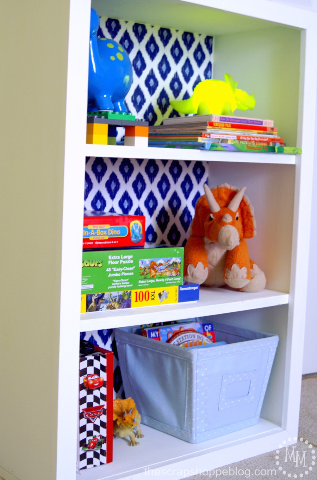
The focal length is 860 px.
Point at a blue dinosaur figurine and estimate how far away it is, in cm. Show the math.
Position in the image: (107, 71)
Opposite edges: (94, 10), (114, 111)
Size in the image = sqrt((114 - 94)^2 + (111 - 10)^2) = 103 px
True size: about 19.1 cm
Depth = focal length * true size / size in the image = 860 * 19.1 / 103 = 159.5 cm
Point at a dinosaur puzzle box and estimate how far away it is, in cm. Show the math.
Position in the image: (140, 297)
Opposite edges: (80, 304), (198, 292)
Size in the image = sqrt((198 - 80)^2 + (304 - 292)^2) = 119 px
True size: about 21.8 cm
Depth = focal length * true size / size in the image = 860 * 21.8 / 119 = 157.5 cm
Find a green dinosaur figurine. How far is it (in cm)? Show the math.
Position in the image: (215, 98)
Opposite edges: (170, 103), (254, 94)
Size in the image = sqrt((254 - 170)^2 + (103 - 94)^2) = 84 px
True size: about 17.1 cm
Depth = focal length * true size / size in the image = 860 * 17.1 / 84 = 175.1 cm
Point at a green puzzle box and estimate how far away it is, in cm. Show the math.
Position in the image: (131, 268)
Opposite edges: (82, 273), (183, 263)
Size in the image = sqrt((183 - 82)^2 + (273 - 263)^2) = 101 px
True size: about 18.5 cm
Depth = focal length * true size / size in the image = 860 * 18.5 / 101 = 157.5 cm
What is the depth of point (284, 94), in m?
1.77
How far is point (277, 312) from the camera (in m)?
1.79
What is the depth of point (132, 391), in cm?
179.2
